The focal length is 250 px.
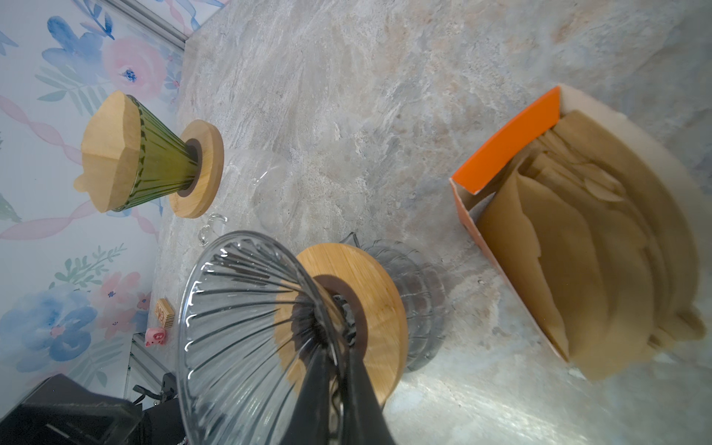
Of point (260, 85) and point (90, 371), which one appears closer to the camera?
point (260, 85)

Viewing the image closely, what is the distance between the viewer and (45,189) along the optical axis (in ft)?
1.634

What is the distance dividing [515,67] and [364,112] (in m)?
0.145

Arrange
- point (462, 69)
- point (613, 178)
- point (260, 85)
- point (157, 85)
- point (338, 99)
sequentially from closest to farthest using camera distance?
point (613, 178) < point (462, 69) < point (338, 99) < point (260, 85) < point (157, 85)

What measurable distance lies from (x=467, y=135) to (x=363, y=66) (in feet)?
0.510

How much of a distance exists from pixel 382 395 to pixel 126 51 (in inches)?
33.86

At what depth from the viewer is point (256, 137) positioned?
41.4 centimetres

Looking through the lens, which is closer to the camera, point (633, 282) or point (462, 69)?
point (633, 282)

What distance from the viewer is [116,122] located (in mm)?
192

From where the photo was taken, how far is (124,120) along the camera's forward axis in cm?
19.0

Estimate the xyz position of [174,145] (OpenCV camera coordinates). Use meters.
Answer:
(-0.151, -0.067, 0.233)

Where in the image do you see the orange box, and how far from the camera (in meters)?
(504, 147), 0.113 meters

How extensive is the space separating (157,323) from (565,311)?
67.2 cm

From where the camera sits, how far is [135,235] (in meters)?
0.622

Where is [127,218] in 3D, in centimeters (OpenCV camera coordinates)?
(-50.8, -0.9, 60.8)

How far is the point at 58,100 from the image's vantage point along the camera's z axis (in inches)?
20.27

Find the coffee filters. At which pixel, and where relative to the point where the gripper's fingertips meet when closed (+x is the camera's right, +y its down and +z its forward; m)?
[585,247], offset (0.118, -0.040, 0.023)

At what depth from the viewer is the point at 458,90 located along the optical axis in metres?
0.234

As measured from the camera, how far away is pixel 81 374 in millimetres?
549
